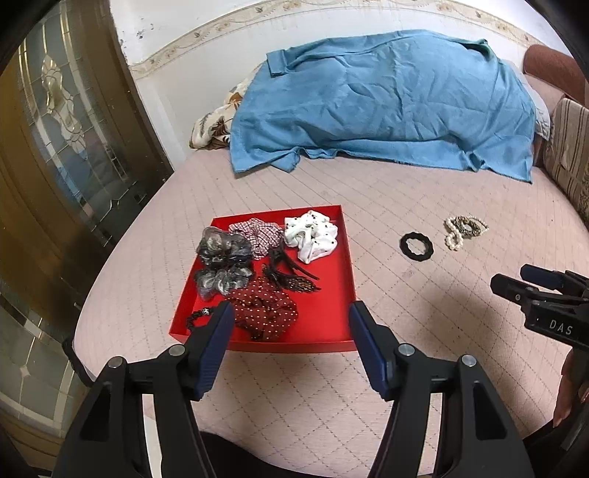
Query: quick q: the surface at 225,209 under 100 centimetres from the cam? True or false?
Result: true
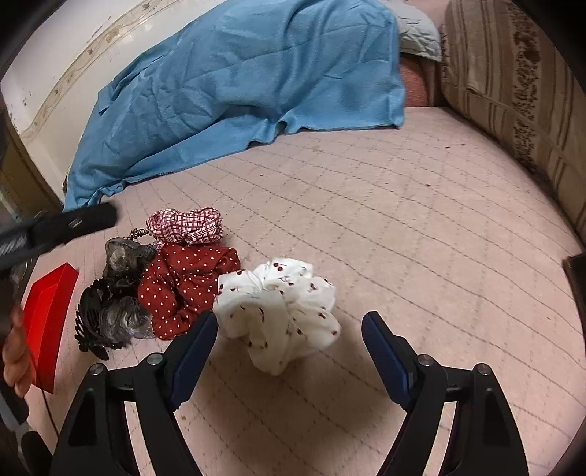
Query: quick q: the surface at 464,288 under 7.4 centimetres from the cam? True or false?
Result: false
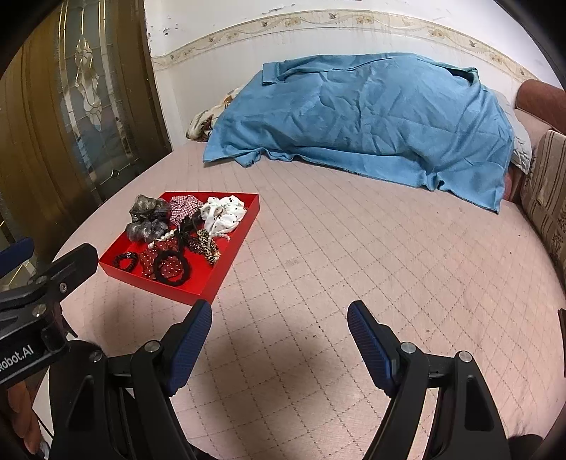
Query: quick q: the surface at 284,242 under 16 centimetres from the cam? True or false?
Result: false
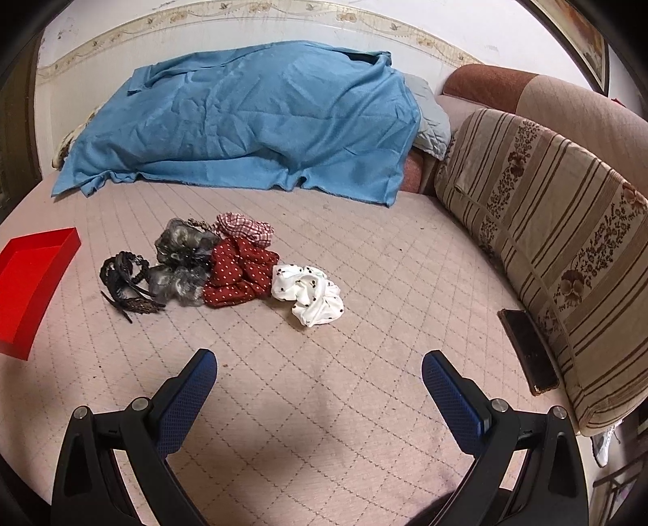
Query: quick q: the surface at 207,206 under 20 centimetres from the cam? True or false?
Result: false
